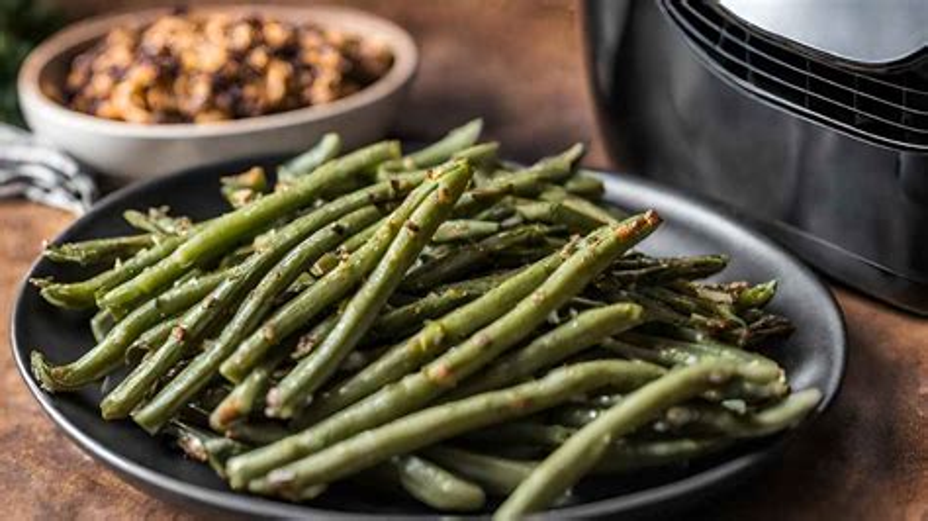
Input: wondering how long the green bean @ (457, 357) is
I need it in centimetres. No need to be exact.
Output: ~13 cm.
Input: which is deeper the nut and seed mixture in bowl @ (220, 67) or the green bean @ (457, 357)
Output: The nut and seed mixture in bowl.
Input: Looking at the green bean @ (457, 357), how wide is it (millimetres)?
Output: ~7 mm.
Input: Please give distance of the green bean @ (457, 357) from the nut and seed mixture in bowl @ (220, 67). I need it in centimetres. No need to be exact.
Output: ~26 cm.
